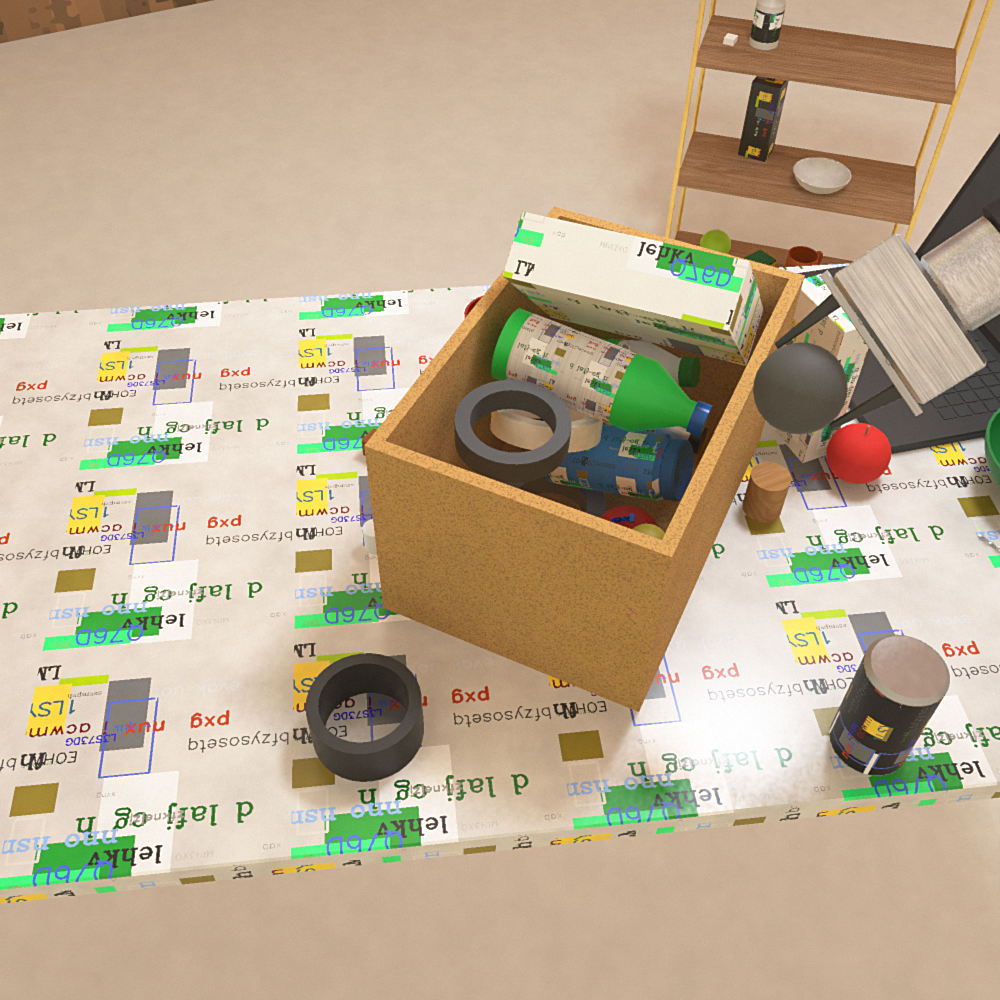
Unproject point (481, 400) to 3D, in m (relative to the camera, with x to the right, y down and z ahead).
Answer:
(-0.016, -0.089, 0.951)

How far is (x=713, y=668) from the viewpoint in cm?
97.8

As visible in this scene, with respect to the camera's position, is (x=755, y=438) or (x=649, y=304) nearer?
(x=649, y=304)

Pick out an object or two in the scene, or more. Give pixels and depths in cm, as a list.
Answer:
- ball (800, 388): 74.9 cm

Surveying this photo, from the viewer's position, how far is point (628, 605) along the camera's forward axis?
0.85 metres

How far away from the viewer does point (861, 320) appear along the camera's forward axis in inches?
29.37

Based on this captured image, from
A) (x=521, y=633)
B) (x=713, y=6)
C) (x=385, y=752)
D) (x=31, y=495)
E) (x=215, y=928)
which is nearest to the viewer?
(x=385, y=752)

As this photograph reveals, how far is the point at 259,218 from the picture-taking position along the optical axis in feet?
9.57

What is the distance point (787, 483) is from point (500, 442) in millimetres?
301

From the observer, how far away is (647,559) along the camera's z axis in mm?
797

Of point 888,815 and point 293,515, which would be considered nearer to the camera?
point 293,515

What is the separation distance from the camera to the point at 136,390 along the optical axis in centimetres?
121.7

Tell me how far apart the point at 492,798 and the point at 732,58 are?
193.9 cm

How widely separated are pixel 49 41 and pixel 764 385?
3.61 metres

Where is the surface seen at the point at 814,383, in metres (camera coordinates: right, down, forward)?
(0.220, -0.082, 0.748)

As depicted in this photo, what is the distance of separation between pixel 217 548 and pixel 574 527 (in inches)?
16.74

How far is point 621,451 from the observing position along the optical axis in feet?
3.33

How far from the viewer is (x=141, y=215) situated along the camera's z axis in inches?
114.97
